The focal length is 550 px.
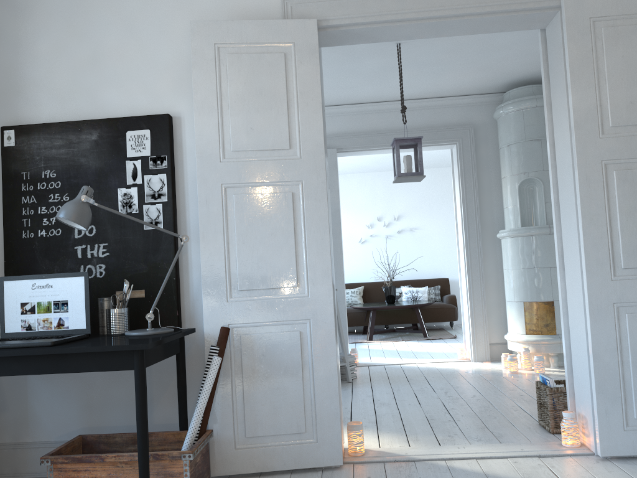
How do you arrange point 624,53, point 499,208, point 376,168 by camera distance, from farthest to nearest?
point 376,168, point 499,208, point 624,53

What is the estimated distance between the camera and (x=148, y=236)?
9.67ft

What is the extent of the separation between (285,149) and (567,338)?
1.89 m

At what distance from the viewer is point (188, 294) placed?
9.76ft

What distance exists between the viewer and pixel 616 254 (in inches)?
109

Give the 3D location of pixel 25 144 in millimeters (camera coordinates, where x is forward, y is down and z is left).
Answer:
(3018, -575, 1602)

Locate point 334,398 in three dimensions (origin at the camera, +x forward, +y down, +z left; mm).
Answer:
(2823, 765, -84)

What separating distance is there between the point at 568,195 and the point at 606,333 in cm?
74

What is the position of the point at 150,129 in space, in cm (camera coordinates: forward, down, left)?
(297, -64, 91)

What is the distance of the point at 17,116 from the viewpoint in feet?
10.1

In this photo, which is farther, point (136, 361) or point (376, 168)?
point (376, 168)

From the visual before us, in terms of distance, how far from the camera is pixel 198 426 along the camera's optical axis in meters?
2.51

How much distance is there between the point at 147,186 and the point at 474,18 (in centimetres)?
197

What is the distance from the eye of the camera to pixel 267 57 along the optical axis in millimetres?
2887

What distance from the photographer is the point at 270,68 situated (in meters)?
2.89

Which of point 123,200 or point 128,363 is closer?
point 128,363

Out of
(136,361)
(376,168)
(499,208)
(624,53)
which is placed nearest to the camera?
(136,361)

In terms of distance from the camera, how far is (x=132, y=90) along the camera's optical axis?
3051 millimetres

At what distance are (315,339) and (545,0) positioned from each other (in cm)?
214

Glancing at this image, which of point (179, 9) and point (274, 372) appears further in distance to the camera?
point (179, 9)

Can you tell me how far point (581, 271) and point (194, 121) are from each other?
214 cm

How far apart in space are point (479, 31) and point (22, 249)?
9.20ft

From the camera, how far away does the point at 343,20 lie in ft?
9.70
